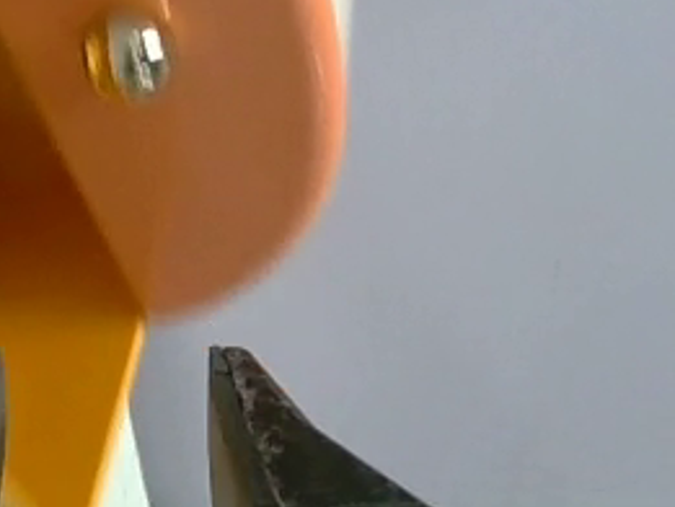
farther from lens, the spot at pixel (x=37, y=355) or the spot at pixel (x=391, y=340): The spot at pixel (x=391, y=340)
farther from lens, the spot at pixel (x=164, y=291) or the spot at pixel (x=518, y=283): The spot at pixel (x=518, y=283)
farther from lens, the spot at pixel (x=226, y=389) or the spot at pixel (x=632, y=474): The spot at pixel (x=632, y=474)
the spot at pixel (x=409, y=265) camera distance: 69.7 cm
